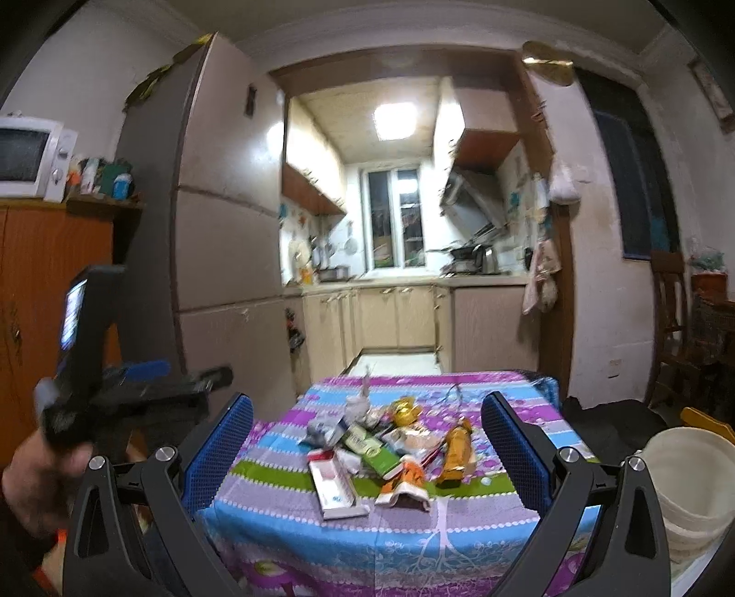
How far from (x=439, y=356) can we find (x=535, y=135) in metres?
1.919

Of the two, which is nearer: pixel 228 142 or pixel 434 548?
pixel 434 548

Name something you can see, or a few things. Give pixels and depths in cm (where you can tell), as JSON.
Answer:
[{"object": "orange wrapper", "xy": [454, 452], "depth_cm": 35.2}, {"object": "wooden chair", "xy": [671, 316]}, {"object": "fridge", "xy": [216, 220], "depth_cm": 70.6}, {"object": "green carton", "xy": [372, 448], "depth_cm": 38.9}, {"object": "microwave", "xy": [32, 156]}, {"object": "orange cabinet", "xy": [42, 294]}]

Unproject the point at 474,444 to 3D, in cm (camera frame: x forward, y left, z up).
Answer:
(41.8, -18.3, -22.0)

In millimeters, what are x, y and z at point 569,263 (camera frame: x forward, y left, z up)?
(1054, -947, 239)

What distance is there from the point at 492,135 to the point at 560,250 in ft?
2.742

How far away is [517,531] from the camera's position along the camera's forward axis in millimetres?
215

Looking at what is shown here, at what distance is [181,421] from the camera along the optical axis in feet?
0.384

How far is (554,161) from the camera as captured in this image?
0.974 meters

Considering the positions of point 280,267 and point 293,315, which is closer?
point 280,267

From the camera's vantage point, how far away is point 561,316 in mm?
1128

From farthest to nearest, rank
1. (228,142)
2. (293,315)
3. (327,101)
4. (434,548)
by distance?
(327,101) → (293,315) → (228,142) → (434,548)

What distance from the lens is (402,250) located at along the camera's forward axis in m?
3.492

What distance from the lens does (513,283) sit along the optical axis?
1362mm

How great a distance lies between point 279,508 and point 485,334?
137.7cm

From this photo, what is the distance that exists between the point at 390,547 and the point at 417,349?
2.888m

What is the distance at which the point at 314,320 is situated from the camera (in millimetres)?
1729

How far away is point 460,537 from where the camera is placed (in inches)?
9.07
